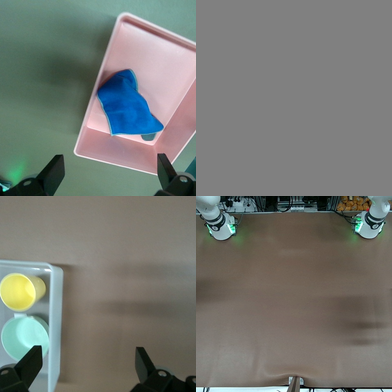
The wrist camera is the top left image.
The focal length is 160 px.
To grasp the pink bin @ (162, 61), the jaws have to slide right.
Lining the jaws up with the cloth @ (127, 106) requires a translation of 1.0 inches right and 0.5 inches up.
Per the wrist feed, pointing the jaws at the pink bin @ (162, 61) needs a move up.
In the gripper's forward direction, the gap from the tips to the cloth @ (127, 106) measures 9.3 inches.
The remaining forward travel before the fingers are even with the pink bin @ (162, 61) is 8.9 inches.
